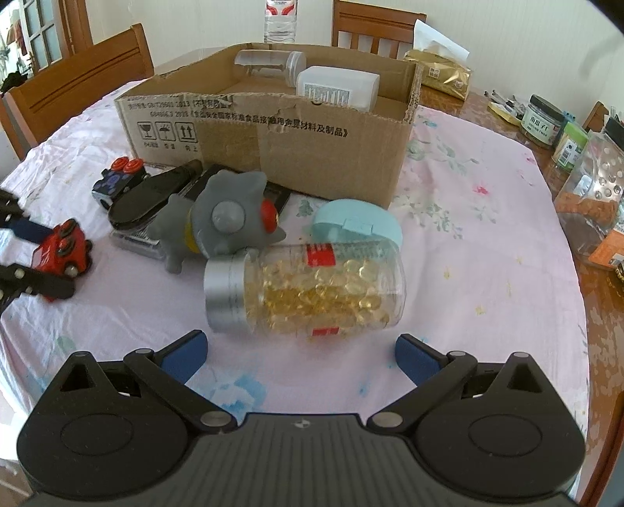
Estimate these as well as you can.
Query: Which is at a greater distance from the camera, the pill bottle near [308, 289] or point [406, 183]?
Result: point [406, 183]
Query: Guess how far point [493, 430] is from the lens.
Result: 4.5 cm
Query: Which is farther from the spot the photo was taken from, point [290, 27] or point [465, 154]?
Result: point [290, 27]
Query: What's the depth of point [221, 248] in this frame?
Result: 14.7 cm
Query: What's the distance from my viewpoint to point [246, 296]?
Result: 12.5 cm
